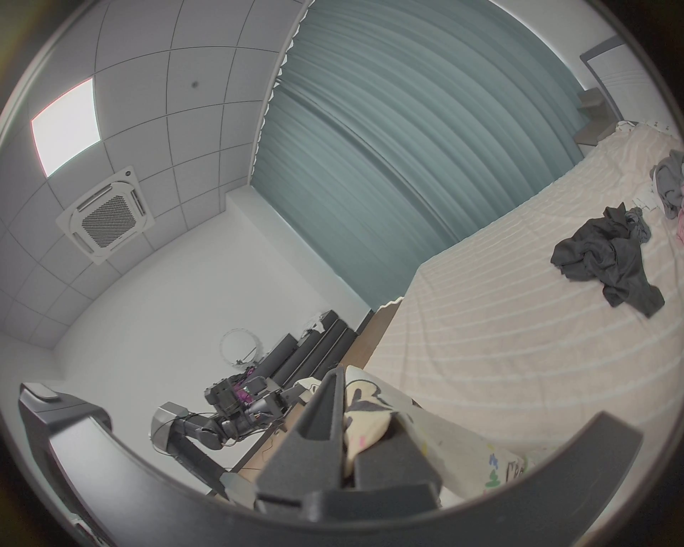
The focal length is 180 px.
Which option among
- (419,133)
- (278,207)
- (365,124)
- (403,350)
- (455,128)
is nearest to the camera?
(403,350)

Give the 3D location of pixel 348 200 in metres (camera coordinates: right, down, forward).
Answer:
(0.073, -0.794, 1.906)

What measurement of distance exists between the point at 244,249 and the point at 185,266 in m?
0.905

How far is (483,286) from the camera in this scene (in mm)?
701

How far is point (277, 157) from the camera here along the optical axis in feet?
6.768

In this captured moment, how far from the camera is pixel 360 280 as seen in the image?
256.3cm

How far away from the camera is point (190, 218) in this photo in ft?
7.017

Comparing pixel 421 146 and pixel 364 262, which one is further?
pixel 364 262

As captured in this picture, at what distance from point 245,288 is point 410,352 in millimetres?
2314

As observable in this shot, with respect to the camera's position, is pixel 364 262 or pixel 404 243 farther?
pixel 364 262

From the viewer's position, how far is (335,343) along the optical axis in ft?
7.796

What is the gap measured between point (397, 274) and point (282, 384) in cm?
186.0

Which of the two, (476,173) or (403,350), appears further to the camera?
(476,173)

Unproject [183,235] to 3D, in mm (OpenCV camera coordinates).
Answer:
(-2390, -579, 2208)

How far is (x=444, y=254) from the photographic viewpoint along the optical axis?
1317mm

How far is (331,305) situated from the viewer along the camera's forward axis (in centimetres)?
256.7

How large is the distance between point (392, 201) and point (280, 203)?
1.707 m

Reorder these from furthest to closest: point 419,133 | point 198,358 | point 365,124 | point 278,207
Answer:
point 278,207, point 198,358, point 365,124, point 419,133

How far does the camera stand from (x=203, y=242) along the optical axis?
7.653ft

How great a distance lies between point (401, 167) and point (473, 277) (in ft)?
3.671

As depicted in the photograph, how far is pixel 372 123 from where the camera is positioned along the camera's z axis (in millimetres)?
1295

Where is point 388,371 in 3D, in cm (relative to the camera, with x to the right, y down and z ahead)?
(21.5, 45.2, 78.3)

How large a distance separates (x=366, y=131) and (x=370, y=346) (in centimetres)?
222.0
